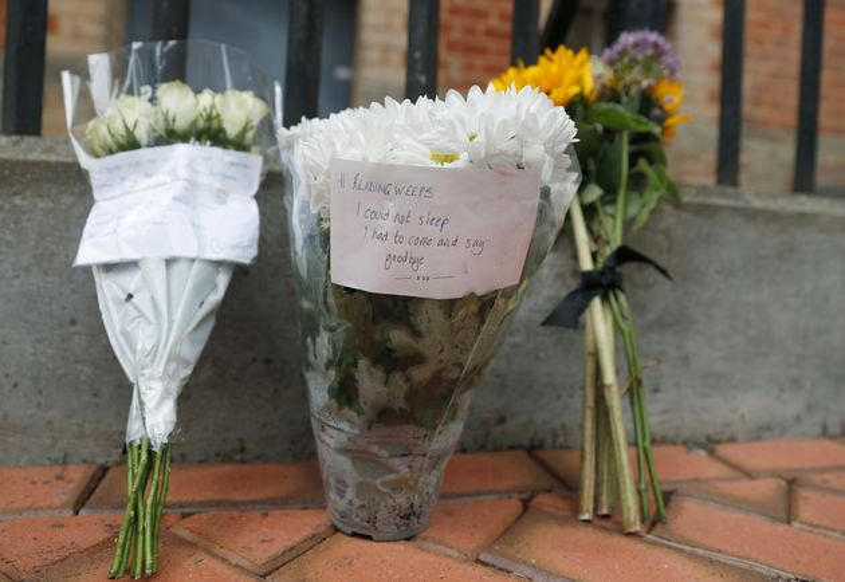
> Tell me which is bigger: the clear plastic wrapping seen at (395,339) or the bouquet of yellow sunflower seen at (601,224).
The bouquet of yellow sunflower
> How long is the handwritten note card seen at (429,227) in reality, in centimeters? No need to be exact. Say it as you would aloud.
Fourteen centimetres
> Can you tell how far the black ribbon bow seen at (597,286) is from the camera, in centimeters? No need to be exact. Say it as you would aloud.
Eighty-two centimetres
